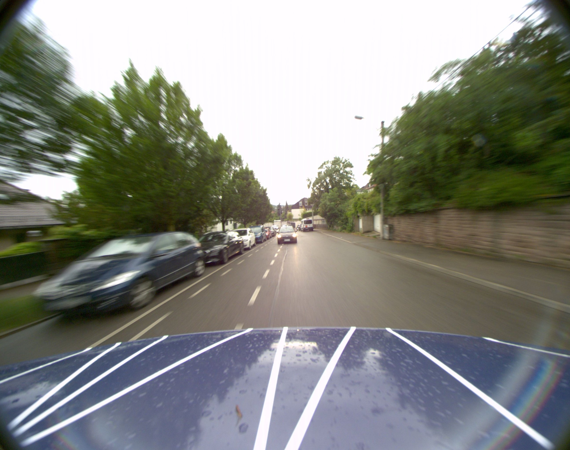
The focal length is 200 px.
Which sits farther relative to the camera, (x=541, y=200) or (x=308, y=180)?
(x=308, y=180)

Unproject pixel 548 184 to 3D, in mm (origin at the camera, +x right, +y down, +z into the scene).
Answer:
(9158, -1504, 6981)

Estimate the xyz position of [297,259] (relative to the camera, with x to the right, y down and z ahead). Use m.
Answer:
(0.54, 1.50, 9.37)

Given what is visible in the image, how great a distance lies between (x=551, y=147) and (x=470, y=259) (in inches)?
454

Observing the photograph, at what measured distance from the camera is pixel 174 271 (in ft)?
17.6

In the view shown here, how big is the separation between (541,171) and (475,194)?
8.54ft

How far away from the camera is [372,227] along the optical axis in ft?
71.3

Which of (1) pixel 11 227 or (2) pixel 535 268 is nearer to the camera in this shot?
(2) pixel 535 268

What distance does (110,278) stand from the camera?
389 cm

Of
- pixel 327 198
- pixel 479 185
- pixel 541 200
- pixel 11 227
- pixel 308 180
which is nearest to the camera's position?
pixel 541 200

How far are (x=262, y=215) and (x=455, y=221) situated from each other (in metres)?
29.3

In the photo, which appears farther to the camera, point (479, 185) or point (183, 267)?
point (479, 185)

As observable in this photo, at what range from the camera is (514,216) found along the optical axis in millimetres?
6209

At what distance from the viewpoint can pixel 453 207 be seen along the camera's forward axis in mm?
8481

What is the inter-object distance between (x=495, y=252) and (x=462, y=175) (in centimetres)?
502

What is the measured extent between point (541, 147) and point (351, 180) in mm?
23116

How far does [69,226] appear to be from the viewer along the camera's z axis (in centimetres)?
1268

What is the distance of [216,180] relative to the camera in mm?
10587

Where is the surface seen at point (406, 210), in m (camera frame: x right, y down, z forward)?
(6.85, -0.95, 11.40)

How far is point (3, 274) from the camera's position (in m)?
6.50

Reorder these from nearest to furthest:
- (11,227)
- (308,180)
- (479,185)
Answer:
(479,185) → (11,227) → (308,180)

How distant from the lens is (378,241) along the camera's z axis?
44.8ft

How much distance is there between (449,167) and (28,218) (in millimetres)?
24768
